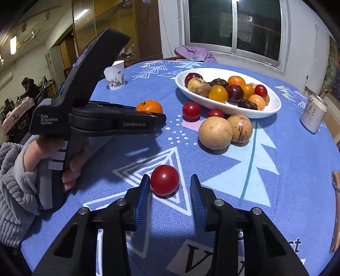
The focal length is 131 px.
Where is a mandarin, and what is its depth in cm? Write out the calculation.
Pixel: (149, 106)
Opposite edges: (137, 105), (162, 107)
Apparent size = √((162 - 137)² + (107 - 105)²) = 25 px
Actual size ≈ 3.8 cm
Distance = focal length · actual size / apparent size = 131 · 3.8 / 25 = 19.9 cm
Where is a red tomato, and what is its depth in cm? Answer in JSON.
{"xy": [165, 180], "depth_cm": 11.7}
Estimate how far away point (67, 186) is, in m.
0.118
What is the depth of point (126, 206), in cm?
7.2
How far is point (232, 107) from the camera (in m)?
0.175
